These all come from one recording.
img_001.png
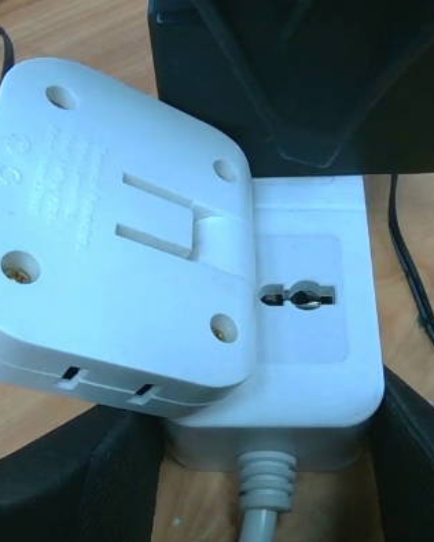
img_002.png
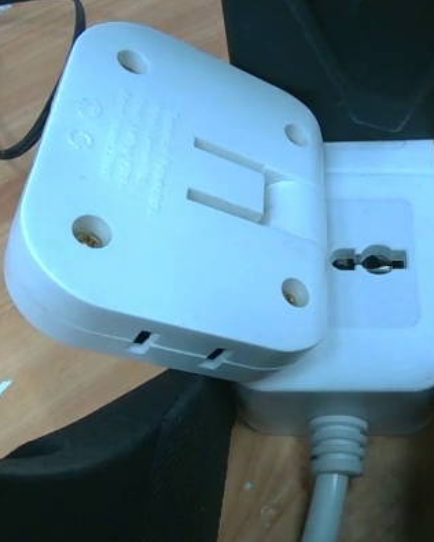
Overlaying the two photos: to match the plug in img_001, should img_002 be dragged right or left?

Left

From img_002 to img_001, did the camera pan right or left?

Right

